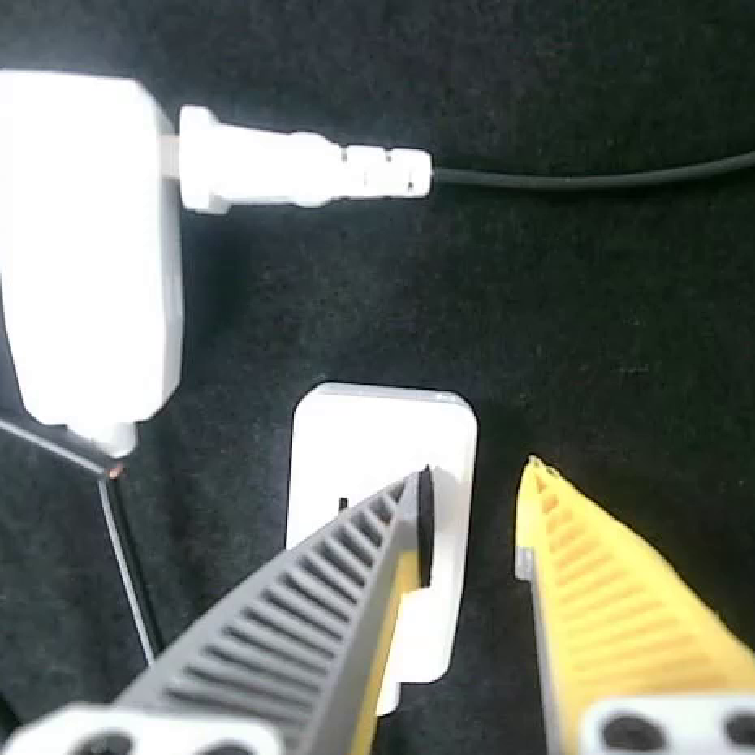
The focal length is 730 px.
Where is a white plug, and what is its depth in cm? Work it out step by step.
Position in the image: (301, 168)
Edge pixels: (175, 154), (393, 197)
Apparent span = √((393 - 175)² + (197 - 154)²) = 222 px
Physical span ≈ 3.3 cm
Depth = focal length · physical span / apparent span = 730 · 3.3 / 222 = 10.9 cm
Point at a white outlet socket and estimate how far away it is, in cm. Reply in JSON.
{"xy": [374, 445], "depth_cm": 12.9}
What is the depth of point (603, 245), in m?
0.126
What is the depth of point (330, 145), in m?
0.118
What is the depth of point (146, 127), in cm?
10.5
